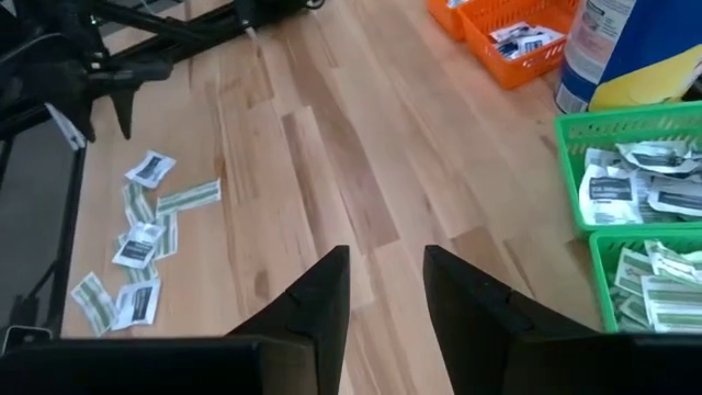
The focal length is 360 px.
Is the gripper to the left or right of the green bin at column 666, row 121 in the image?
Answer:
Left.
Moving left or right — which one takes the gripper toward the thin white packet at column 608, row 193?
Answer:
Right.
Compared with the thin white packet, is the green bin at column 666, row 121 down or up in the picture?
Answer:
Up.
